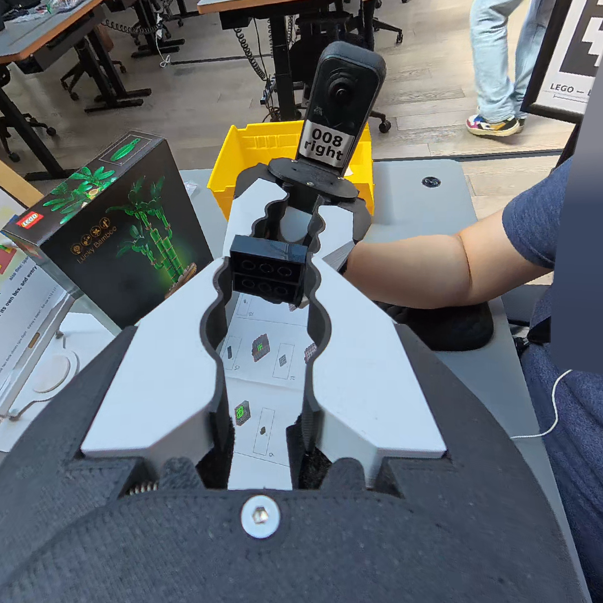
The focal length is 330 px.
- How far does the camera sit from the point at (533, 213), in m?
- About 0.39 metres.
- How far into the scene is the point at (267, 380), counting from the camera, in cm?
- The depth is 47 centimetres.
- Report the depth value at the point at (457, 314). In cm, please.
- 49 centimetres.
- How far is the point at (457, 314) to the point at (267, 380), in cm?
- Just about 28 centimetres.
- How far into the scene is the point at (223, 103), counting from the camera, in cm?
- About 257 centimetres.
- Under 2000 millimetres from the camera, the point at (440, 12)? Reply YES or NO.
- NO
